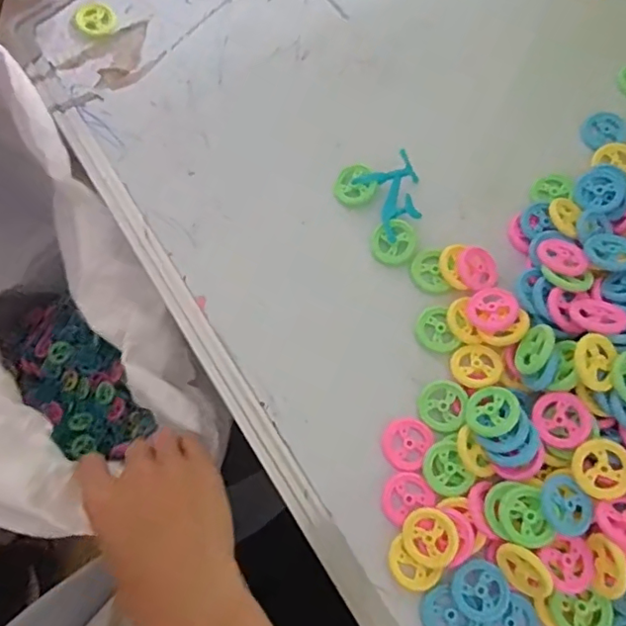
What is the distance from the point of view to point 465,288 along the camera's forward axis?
346 mm

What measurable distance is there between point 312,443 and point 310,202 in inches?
6.28

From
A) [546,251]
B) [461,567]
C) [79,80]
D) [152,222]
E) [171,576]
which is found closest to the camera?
[171,576]

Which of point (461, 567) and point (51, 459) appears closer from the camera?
point (461, 567)

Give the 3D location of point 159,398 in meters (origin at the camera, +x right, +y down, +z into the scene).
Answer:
(-0.103, 0.057, 0.373)

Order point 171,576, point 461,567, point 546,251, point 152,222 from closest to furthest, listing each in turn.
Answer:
point 171,576 < point 461,567 < point 546,251 < point 152,222

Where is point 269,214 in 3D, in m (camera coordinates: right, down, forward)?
(-0.030, -0.067, 0.375)

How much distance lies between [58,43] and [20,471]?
0.32m

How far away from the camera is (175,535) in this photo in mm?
282

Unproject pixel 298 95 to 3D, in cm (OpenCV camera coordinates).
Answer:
(-1.1, -16.1, 40.6)

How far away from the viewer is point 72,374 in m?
0.74

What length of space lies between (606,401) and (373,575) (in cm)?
15.7

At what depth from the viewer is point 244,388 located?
34.3cm

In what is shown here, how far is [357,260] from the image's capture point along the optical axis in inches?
14.29

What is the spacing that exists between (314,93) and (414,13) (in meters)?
0.11

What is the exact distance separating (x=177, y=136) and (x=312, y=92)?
4.12 inches

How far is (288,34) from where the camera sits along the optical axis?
0.42m

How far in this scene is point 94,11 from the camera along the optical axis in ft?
1.42

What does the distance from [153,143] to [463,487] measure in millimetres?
311

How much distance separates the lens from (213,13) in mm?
433

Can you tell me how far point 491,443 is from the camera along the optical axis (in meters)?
0.31

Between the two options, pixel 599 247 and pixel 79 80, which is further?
pixel 79 80
